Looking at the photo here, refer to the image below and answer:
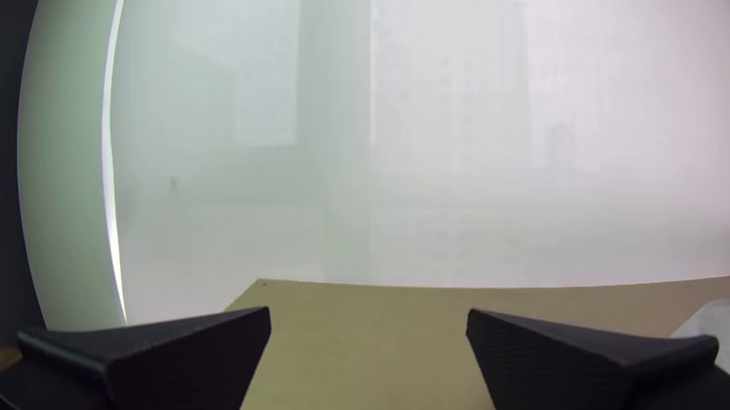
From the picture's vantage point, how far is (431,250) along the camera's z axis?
570 mm

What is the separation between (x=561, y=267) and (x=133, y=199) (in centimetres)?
89.0

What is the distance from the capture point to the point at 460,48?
53.0 centimetres

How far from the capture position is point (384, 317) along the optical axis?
1.500 ft

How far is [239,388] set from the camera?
78 millimetres

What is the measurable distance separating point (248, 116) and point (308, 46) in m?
0.166

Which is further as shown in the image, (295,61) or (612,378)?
(295,61)

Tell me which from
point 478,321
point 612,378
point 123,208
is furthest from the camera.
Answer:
point 123,208

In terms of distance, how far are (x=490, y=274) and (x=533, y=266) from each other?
0.086 meters

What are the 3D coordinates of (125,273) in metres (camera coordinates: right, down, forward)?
(-0.566, 0.151, 0.638)

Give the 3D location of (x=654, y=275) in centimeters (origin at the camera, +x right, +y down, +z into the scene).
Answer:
(63.9, 14.2, 52.8)

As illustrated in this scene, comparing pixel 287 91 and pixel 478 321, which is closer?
pixel 478 321

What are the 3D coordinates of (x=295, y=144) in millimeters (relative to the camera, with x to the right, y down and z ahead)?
(-120, -105, 572)

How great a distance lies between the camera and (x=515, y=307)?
474 millimetres

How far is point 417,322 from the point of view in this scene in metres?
0.441

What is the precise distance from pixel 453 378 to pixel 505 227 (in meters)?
0.324

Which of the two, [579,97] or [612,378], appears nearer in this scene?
[612,378]

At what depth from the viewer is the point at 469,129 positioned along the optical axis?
545 millimetres

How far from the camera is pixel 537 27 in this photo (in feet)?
1.674

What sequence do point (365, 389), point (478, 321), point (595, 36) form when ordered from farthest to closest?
point (595, 36) > point (365, 389) > point (478, 321)

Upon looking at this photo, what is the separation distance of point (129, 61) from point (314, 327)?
71.0 cm

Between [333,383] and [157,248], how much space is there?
1.722 feet

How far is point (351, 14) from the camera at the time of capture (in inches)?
21.19
